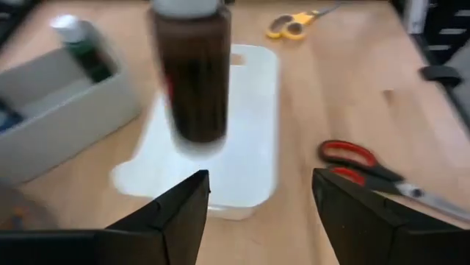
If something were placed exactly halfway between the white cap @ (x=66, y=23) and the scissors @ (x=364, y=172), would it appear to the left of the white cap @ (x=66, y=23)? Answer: no
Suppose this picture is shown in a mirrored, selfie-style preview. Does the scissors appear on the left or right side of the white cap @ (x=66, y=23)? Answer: left
